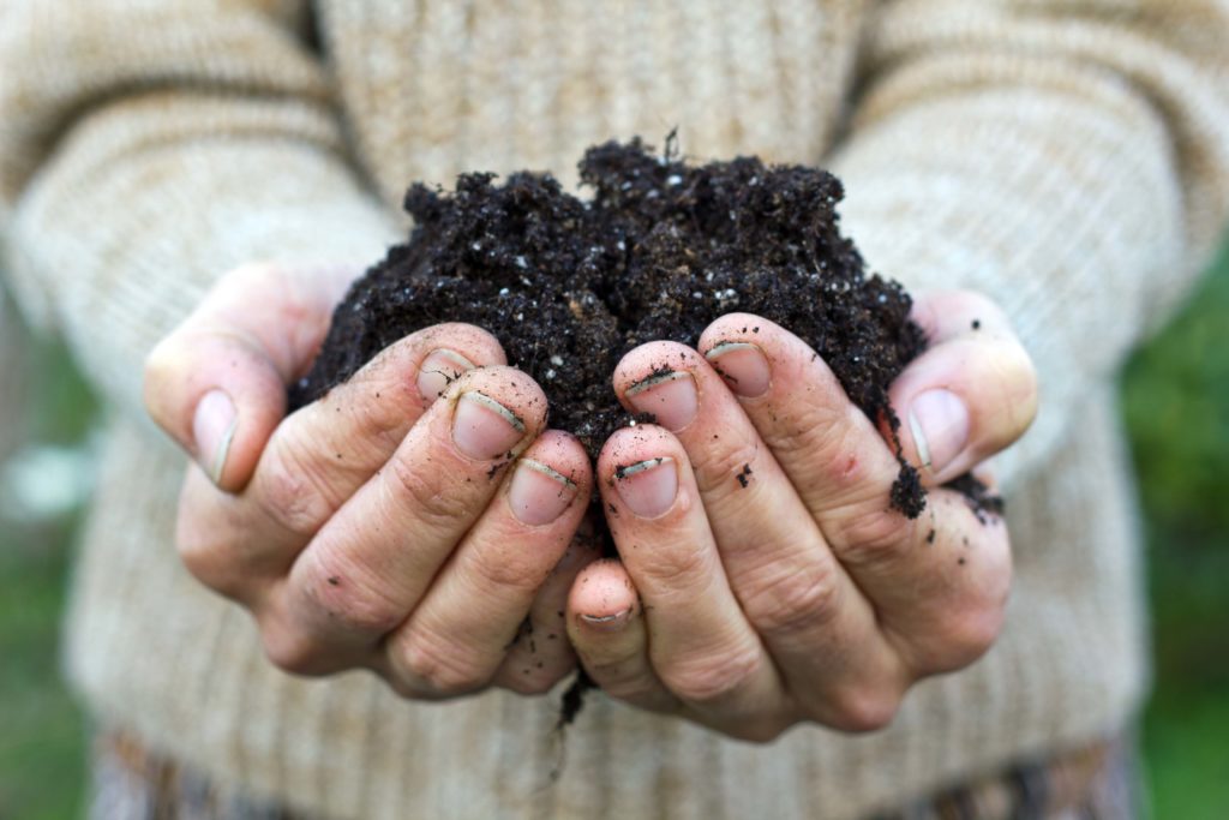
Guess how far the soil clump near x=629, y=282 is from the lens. Looks like 13.6in.
